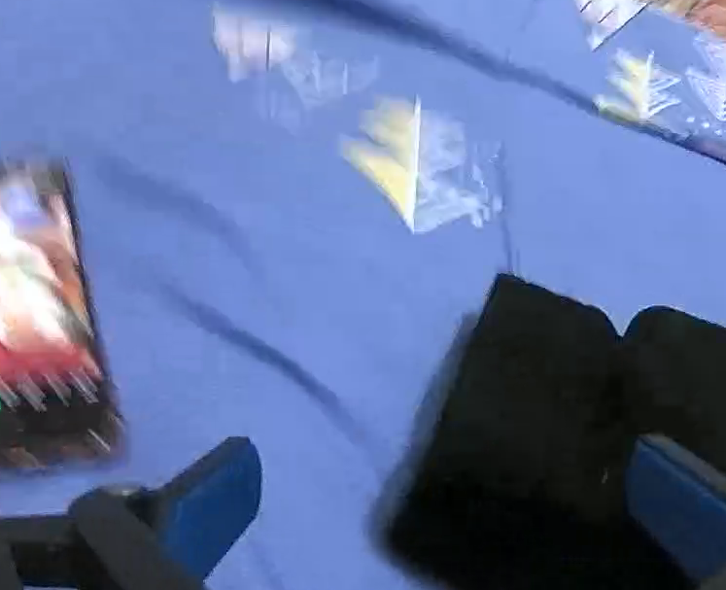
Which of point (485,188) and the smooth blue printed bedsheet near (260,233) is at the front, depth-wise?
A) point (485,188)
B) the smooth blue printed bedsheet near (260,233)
B

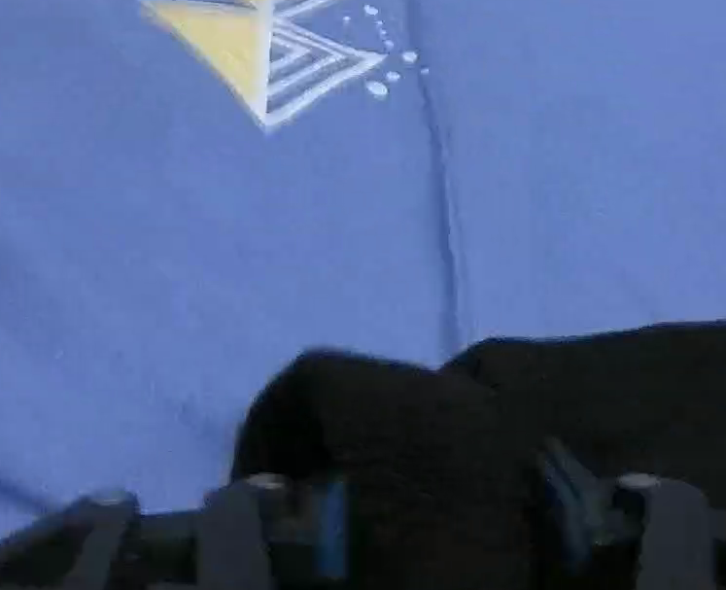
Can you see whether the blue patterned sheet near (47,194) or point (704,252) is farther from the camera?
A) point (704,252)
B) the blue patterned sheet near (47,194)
A

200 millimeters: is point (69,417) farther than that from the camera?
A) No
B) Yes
A

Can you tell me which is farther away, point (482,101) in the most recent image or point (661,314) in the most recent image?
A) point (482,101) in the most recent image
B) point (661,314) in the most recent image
A

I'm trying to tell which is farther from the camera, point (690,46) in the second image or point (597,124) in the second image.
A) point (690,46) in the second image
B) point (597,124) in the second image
A

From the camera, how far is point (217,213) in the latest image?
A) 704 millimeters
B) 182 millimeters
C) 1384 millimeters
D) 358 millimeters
B

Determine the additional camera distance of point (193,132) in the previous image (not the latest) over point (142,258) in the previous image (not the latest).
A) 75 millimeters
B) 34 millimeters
A

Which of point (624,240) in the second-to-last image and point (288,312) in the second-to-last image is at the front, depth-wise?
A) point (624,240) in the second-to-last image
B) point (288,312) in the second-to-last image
B

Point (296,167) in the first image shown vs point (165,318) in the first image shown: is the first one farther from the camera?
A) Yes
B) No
A

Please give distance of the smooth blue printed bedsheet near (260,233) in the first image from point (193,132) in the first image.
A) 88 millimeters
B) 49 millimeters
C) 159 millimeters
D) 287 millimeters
A

